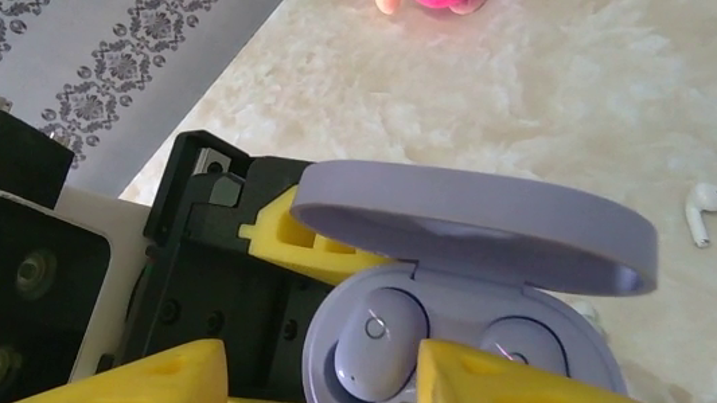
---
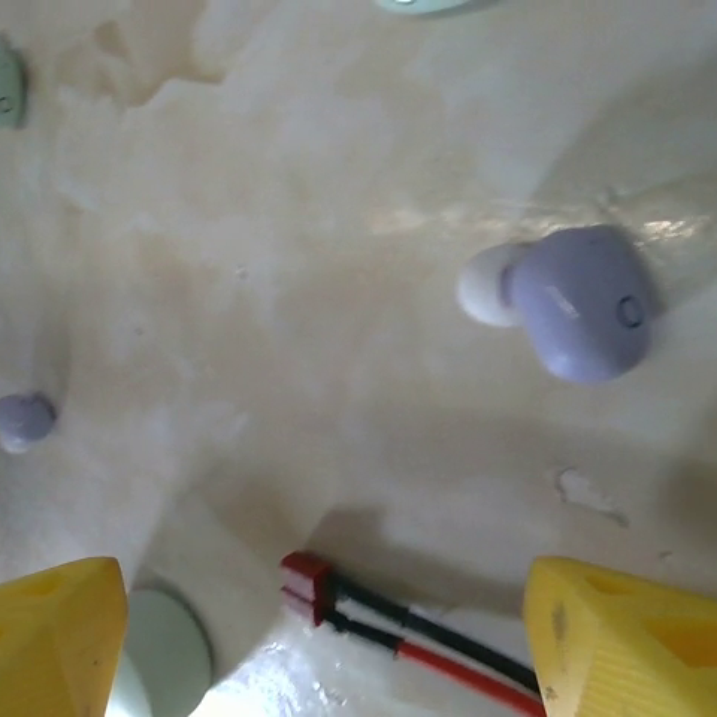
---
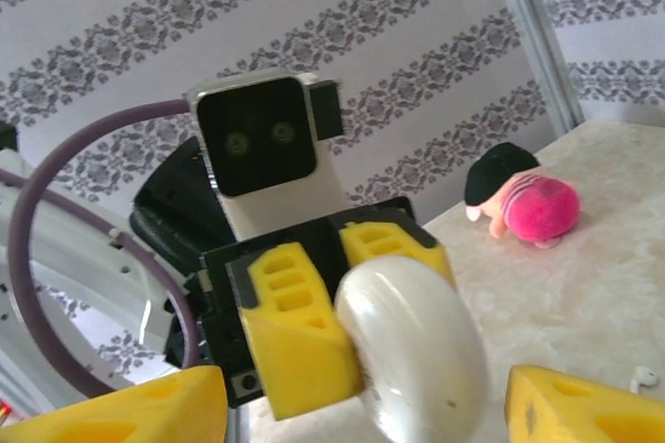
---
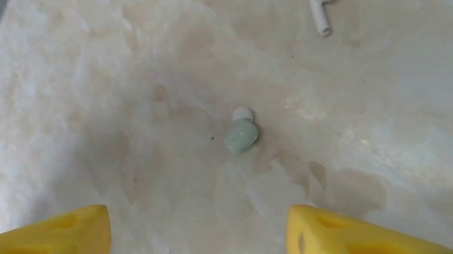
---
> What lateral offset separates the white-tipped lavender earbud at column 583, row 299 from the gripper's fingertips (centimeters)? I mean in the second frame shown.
right: 3.3
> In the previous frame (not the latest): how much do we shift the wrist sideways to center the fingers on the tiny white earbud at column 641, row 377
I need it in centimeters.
right: 22.2
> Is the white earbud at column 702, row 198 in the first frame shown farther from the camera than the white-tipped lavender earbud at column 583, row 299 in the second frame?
Yes.
